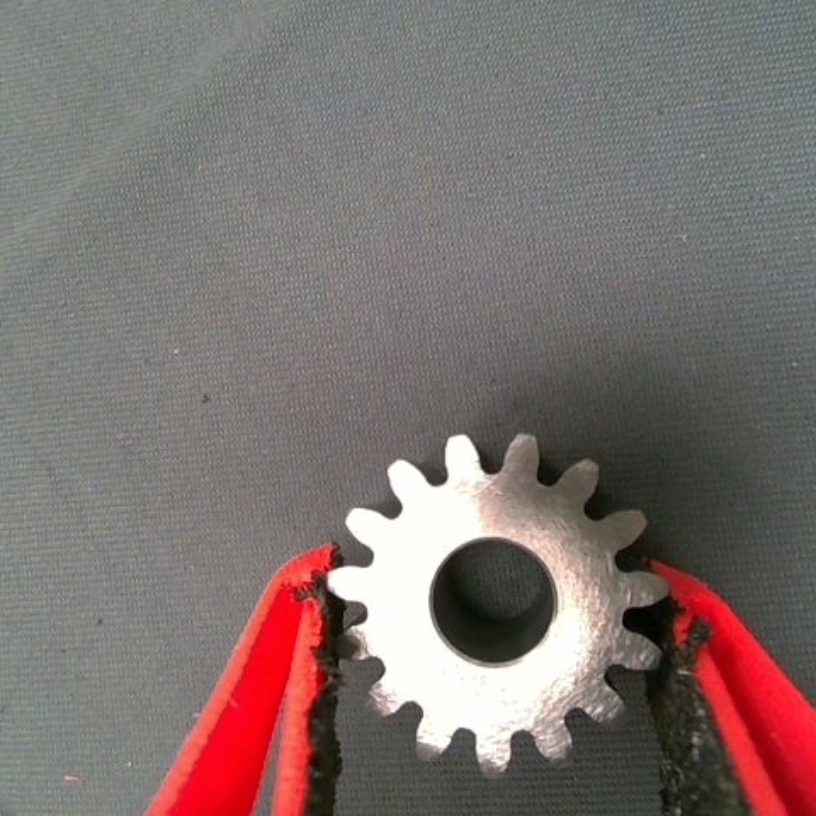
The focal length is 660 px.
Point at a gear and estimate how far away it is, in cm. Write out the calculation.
Location: (526, 689)
Endpoints: (448, 442), (559, 760)
Size in the image = sqrt((559 - 448)^2 + (760 - 442)^2) = 337 px
True size: about 4.1 cm
Depth = focal length * true size / size in the image = 660 * 4.1 / 337 = 8.0 cm
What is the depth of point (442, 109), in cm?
11.1
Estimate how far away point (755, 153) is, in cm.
10.3
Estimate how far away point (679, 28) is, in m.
0.11
